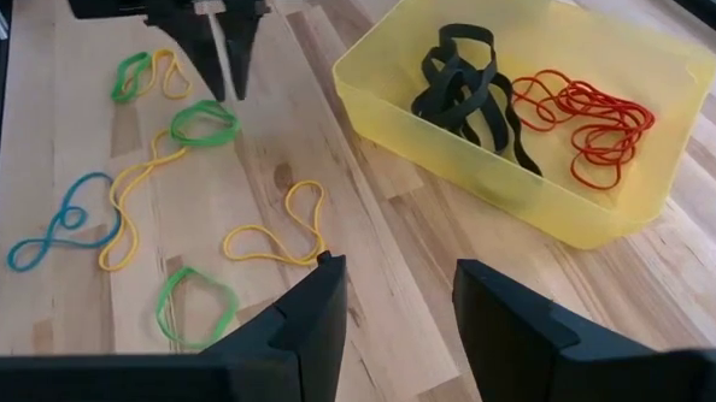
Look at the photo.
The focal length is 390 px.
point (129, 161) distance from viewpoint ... 37.3cm
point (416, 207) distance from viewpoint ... 32.8cm
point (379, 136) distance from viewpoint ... 34.9cm
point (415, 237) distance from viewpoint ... 31.5cm
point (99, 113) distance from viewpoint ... 40.7cm
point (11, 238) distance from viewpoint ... 33.9cm
